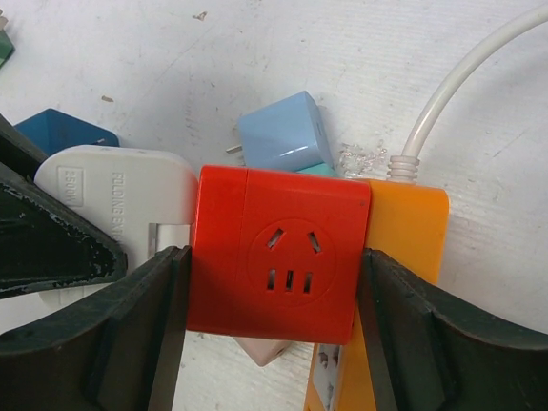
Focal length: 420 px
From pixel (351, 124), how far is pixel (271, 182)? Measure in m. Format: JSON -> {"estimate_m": 0.113}
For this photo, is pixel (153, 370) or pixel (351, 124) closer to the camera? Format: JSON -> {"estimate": "pixel (153, 370)"}
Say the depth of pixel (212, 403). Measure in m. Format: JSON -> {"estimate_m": 0.245}
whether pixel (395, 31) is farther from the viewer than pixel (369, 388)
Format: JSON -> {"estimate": true}
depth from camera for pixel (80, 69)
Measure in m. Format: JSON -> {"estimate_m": 0.324}
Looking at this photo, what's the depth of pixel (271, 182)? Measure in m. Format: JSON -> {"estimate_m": 0.138}
